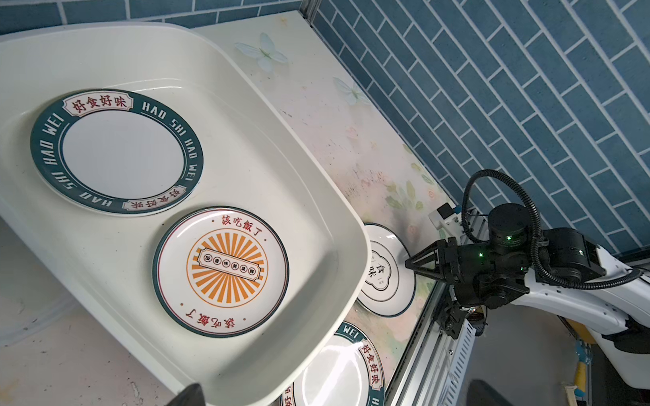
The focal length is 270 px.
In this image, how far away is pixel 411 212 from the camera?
25.92 inches

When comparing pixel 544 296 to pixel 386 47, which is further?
pixel 386 47

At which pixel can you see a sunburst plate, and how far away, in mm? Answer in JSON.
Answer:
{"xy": [220, 271], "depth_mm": 378}

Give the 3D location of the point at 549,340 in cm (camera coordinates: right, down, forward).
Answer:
(64.8, 36.9, 70.4)

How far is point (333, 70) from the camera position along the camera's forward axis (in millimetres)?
758

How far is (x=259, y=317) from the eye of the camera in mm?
375

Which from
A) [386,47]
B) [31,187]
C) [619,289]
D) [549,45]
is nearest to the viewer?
[31,187]

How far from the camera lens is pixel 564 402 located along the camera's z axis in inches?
24.55

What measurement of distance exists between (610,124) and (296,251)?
694 millimetres

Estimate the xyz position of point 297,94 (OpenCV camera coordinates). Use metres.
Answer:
(-0.063, -0.222, 0.641)

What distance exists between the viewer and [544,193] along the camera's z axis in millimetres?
685

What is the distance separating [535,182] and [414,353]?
0.533m

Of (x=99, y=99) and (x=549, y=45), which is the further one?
(x=549, y=45)

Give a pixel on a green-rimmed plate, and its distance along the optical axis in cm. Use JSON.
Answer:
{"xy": [123, 152], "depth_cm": 38.5}

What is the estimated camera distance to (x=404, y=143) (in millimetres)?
772

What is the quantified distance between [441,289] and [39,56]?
2.393 feet

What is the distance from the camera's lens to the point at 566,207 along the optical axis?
0.670 meters

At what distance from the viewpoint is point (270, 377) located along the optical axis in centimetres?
30.2

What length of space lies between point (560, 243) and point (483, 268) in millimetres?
114
